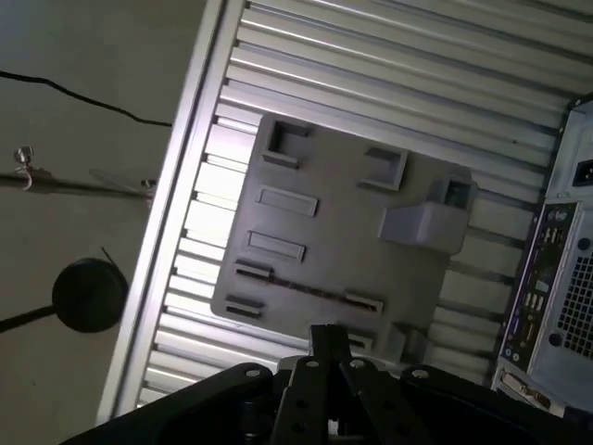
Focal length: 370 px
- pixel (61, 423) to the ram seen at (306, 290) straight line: 130 cm
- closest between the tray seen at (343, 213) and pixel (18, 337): the tray seen at (343, 213)
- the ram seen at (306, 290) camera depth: 36 cm
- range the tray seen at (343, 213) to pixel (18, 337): 132 cm
